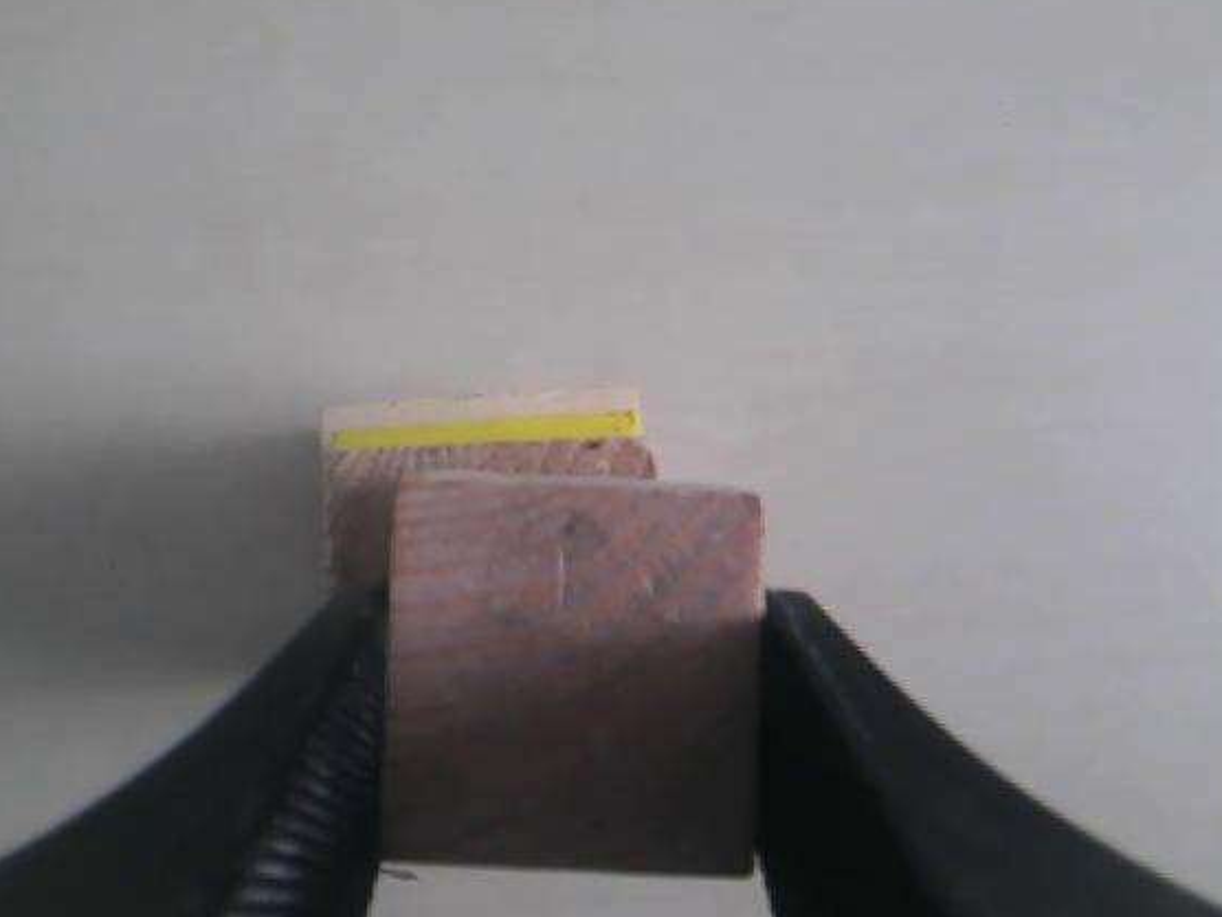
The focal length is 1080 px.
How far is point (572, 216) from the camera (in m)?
0.349
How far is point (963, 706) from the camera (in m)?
0.343
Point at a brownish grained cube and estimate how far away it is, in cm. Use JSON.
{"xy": [579, 614], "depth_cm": 10.8}
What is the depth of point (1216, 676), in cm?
34.8
